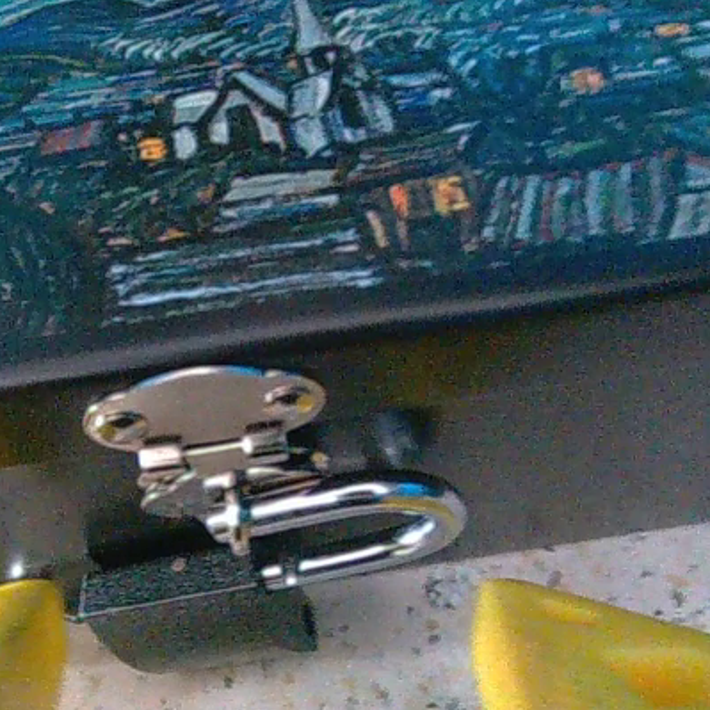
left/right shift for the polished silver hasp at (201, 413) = Left: 8 mm.
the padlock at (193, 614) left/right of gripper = Left.
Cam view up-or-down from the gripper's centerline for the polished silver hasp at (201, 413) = Up.
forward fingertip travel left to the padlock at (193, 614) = 7 mm.
